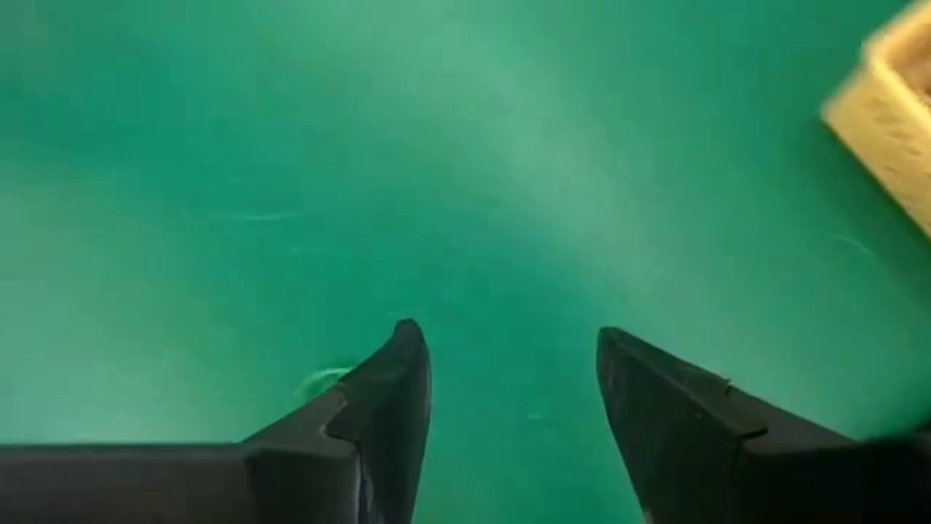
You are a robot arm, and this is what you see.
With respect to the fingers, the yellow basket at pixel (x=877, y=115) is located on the right.
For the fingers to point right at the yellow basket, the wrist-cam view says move up.
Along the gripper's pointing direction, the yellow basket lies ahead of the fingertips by 8.9 centimetres.
